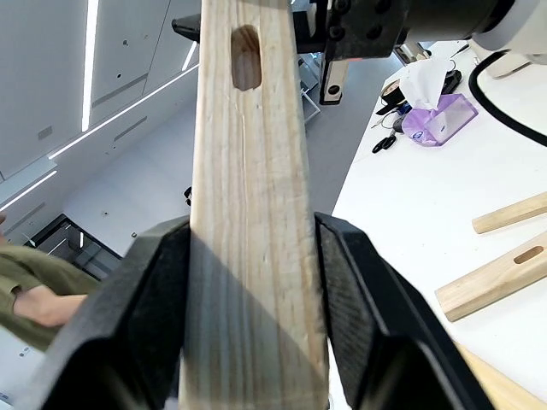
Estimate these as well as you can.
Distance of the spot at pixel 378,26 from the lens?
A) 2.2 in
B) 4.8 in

B

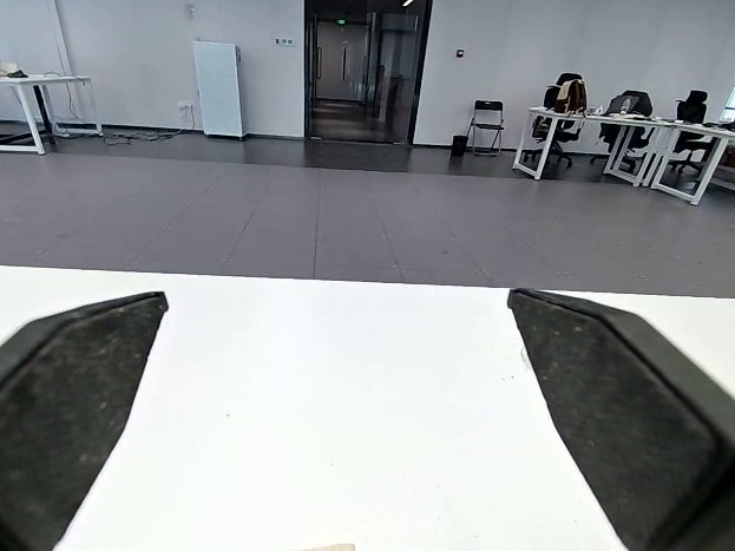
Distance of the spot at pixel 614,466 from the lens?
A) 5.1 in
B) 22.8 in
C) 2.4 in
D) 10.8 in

C

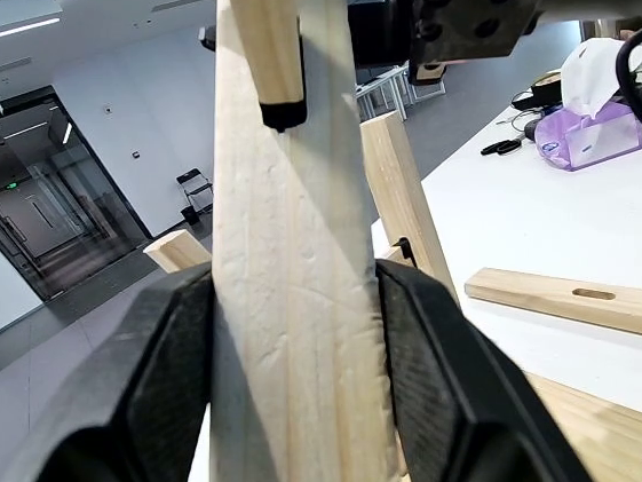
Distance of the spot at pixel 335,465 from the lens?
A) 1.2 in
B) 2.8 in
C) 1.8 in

B

